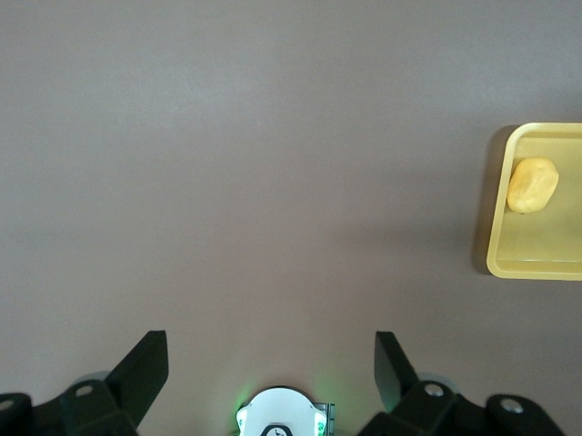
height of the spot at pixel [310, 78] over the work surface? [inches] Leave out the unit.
0.0

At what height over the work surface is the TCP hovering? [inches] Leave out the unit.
17.4

